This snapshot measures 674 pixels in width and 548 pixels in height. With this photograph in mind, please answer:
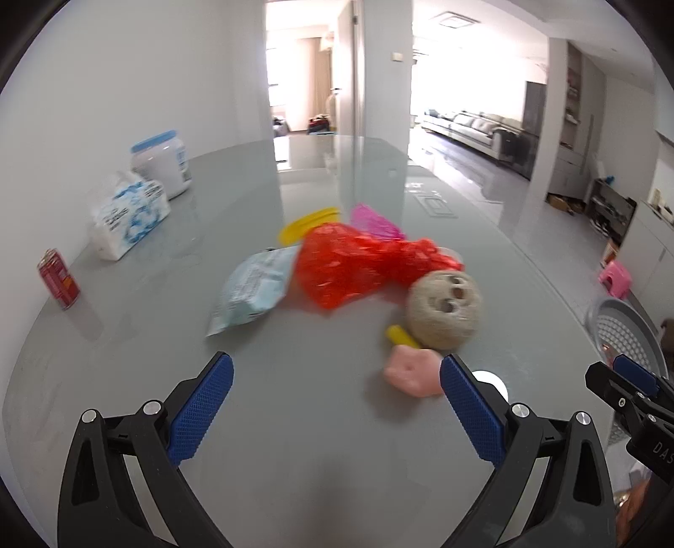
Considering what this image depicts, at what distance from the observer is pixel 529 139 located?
2.81 meters

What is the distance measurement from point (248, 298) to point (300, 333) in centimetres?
5.7

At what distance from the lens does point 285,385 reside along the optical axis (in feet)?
0.61

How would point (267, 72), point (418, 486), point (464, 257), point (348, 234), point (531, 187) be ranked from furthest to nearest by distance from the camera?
point (531, 187), point (267, 72), point (464, 257), point (348, 234), point (418, 486)

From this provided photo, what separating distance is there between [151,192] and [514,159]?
4871 millimetres

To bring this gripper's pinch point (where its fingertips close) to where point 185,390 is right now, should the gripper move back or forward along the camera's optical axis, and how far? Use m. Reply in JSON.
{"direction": "back", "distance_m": 0.056}

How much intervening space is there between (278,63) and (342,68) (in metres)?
3.40

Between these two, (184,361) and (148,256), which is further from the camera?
(148,256)

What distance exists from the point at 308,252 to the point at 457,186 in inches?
115.56

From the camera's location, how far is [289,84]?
14.264ft

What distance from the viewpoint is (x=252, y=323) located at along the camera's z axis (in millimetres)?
233

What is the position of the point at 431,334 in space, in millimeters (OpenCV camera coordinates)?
(72, 40, 186)

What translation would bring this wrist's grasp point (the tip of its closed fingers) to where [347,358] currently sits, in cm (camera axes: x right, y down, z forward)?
(0.8, 2.8, 7.5)

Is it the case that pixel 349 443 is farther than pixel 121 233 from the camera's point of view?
No

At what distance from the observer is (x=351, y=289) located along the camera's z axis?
251mm

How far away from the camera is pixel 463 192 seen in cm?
246.0

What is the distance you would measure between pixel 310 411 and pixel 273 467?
51mm

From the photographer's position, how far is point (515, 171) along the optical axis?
3395mm

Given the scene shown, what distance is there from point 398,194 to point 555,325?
34.9 cm

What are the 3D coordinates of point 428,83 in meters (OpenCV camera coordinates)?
(2.288, -5.007, 4.805)

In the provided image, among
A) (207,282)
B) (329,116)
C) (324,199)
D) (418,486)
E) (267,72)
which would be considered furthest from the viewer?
(329,116)

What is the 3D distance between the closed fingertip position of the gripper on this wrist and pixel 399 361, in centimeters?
6.6

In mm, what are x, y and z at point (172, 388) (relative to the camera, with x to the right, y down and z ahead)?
(-143, 92, 176)

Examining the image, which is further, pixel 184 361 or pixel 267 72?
pixel 267 72

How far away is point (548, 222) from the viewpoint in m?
2.06

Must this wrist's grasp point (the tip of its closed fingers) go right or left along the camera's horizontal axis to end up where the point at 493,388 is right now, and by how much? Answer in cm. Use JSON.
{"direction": "right", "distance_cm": 5.7}

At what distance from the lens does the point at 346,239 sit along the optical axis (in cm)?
24.5
